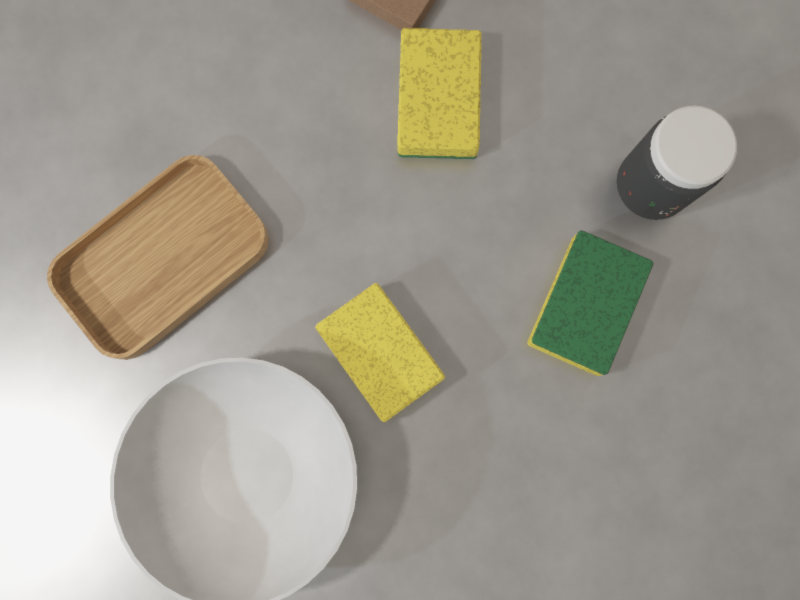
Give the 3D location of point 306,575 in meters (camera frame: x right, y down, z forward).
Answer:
(-0.070, 0.205, 0.602)

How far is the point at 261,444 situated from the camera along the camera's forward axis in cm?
66.1

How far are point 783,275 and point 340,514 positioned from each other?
16.42 inches

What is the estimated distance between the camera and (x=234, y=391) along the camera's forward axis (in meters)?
0.652

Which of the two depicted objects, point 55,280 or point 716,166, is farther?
point 55,280

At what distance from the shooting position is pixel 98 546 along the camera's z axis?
655mm

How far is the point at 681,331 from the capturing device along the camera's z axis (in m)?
0.675

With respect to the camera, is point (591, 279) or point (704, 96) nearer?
point (591, 279)

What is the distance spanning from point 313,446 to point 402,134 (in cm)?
26.6

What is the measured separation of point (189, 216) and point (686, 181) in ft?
1.313

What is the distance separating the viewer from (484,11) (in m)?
0.714

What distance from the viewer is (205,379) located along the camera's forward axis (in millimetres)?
637

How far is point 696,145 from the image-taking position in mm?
586

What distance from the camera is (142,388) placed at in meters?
0.672

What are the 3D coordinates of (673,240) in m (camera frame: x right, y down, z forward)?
(0.232, -0.050, 0.685)

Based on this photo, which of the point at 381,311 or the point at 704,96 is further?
the point at 704,96

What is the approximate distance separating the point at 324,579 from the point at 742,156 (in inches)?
19.67
